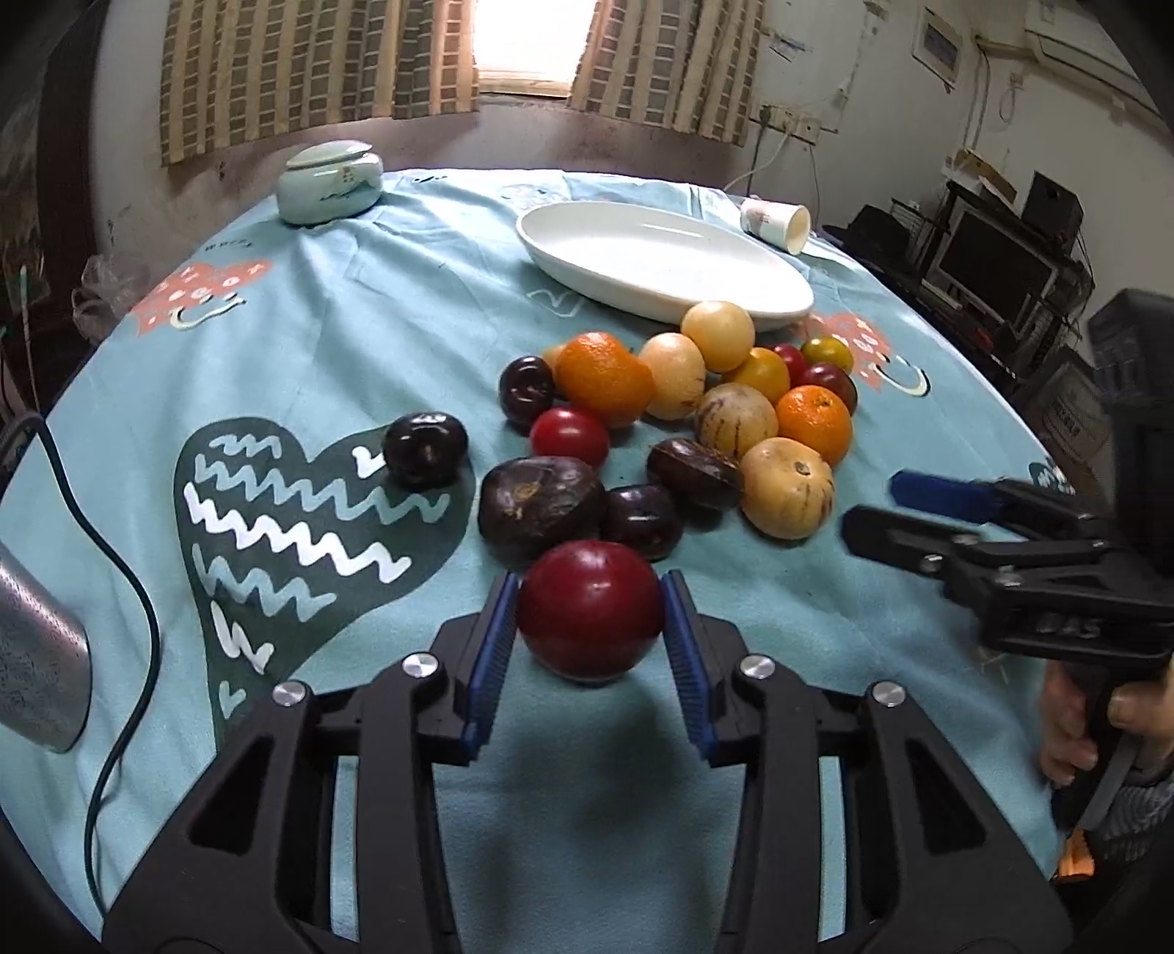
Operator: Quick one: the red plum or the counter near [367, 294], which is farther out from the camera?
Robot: counter
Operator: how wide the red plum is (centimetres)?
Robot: 3.9
